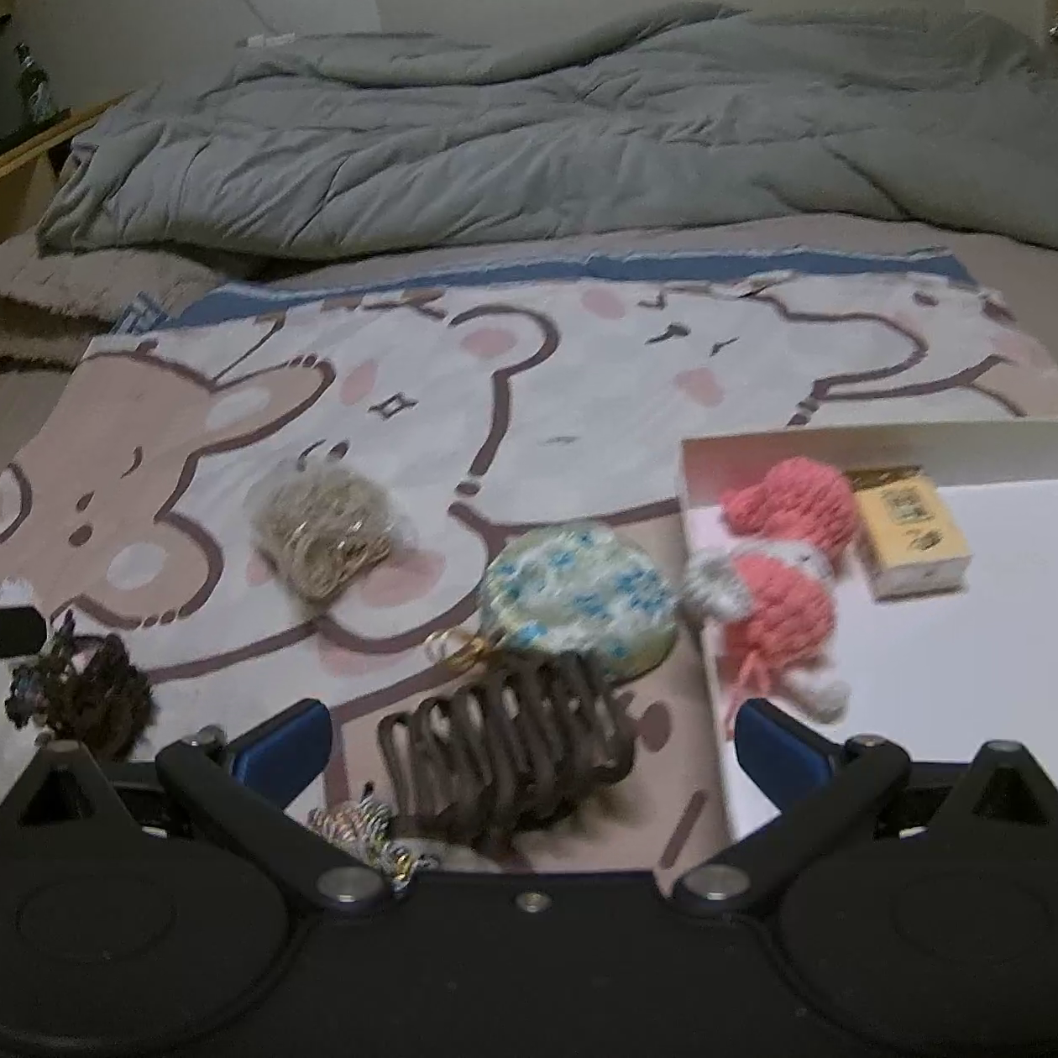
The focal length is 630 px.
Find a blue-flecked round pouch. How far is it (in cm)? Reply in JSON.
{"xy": [582, 601], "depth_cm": 28.0}
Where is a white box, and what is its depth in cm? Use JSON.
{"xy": [1029, 639], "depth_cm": 25.0}
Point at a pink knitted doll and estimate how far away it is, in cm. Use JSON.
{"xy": [786, 572], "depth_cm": 24.1}
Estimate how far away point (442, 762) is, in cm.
22.0
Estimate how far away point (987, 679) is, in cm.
24.2
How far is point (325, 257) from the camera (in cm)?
67.4
